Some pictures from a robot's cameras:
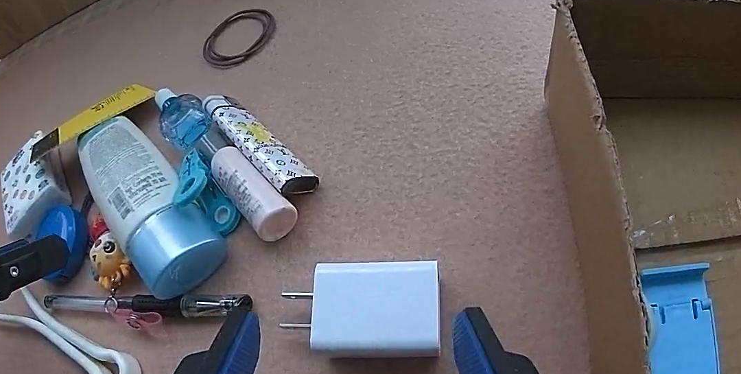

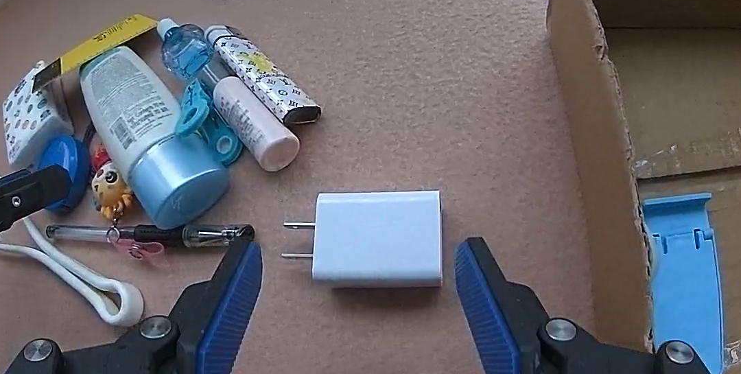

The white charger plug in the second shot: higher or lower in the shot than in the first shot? higher
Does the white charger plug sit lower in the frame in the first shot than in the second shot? yes
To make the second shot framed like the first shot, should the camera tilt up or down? up
